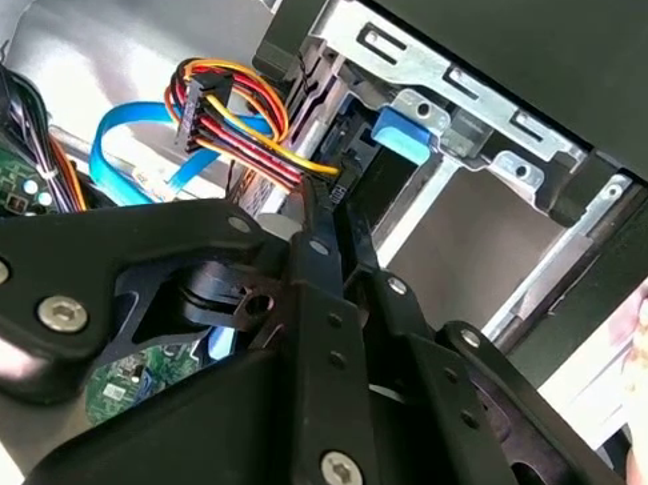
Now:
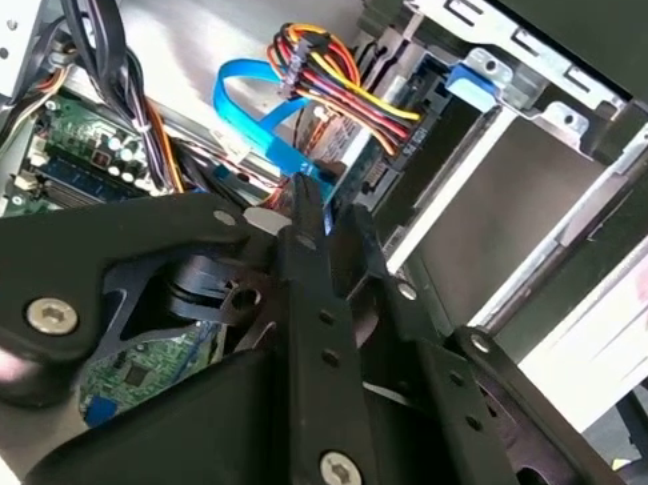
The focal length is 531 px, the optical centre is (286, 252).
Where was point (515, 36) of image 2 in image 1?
[448, 76]
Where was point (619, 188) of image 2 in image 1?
[583, 253]
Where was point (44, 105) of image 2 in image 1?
out of view
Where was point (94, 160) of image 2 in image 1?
[9, 205]
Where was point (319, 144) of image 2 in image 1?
[248, 191]
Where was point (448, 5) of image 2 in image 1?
[363, 39]
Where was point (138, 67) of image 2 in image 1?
[40, 105]
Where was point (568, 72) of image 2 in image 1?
[515, 118]
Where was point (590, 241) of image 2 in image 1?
[550, 315]
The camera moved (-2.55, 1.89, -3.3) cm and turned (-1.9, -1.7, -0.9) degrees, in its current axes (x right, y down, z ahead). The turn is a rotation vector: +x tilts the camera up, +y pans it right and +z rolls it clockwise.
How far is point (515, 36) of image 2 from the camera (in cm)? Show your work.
Same point in image 1: (448, 76)
Lens distortion: small
Without the rotation = (448, 76) rotated by (1.9, 1.7, 0.9) degrees = (470, 57)
Parallax in x = 470 − 515 = -45 px
Pixels from centre = 470 − 286 = 184 px
Depth = (focal length × move right − pixels from centre × move ahead) ÷ parallax = (531 × (-2.55) − 184 × (-3.3)) ÷ (-45) = (-1354.05 − (-607.2)) ÷ (-45) = -746.85 ÷ (-45) = 16.6 cm
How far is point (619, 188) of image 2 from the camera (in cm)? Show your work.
Same point in image 1: (583, 253)
Lens distortion: small
Without the rotation = (583, 253) rotated by (1.9, 1.7, 0.9) degrees = (604, 240)
Parallax in y = 240 − 188 = 52 px
Pixels from centre = 240 − 252 = -12 px
Depth = (focal length × move down − pixels from centre × move ahead) ÷ parallax = (531 × 1.89 − (-12) × (-3.3)) ÷ 52 = (1003.59 − 39.6) ÷ 52 = 963.99 ÷ 52 = 18.5 cm
